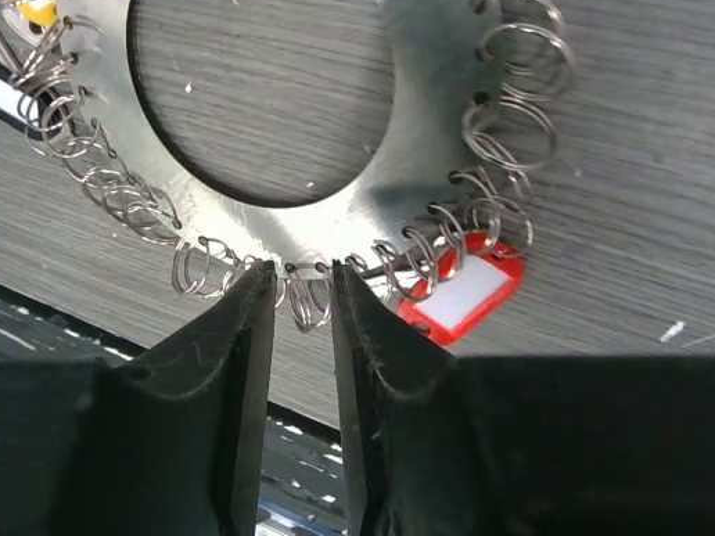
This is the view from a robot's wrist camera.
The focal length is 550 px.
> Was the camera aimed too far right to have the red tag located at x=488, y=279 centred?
No.
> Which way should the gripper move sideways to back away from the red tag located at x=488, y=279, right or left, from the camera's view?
Left.
